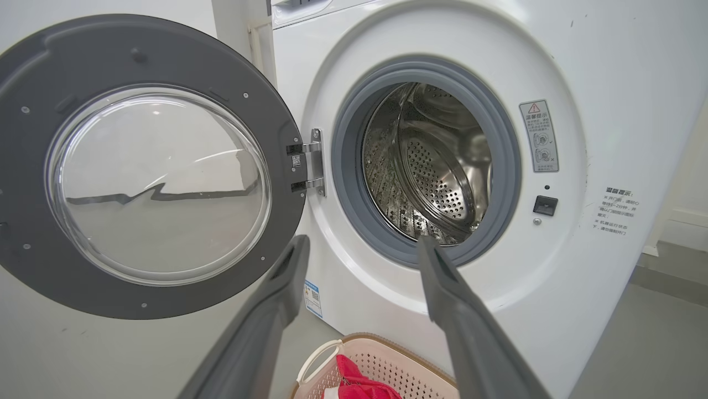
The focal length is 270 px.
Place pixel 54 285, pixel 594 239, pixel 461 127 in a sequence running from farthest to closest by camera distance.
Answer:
pixel 461 127, pixel 54 285, pixel 594 239

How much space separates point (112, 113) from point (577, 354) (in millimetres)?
685

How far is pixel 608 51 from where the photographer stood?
0.23 metres

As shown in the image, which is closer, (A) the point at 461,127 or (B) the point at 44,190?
(B) the point at 44,190

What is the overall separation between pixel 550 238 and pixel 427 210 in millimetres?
485

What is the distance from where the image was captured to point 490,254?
39.2 centimetres

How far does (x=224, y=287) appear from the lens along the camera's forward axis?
20.36 inches

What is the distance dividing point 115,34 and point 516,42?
1.585 feet

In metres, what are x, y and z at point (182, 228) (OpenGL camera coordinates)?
(-0.277, -0.010, -0.441)

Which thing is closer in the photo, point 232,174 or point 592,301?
point 592,301

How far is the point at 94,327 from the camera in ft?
2.54

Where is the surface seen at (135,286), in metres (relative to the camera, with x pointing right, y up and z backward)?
(-0.348, -0.103, -0.428)

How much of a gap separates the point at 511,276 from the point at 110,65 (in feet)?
1.99

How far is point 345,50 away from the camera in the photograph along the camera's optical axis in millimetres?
439

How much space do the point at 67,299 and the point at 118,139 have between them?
0.25m

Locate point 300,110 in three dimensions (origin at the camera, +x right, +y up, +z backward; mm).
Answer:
(-102, 221, -534)

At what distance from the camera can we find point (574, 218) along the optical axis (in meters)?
0.30

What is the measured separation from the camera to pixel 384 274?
0.55 m

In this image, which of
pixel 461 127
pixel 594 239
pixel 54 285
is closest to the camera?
pixel 594 239

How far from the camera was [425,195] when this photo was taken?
81.6 centimetres

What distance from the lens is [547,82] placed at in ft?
0.92

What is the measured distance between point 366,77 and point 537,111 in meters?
0.25

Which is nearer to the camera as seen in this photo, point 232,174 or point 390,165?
point 232,174
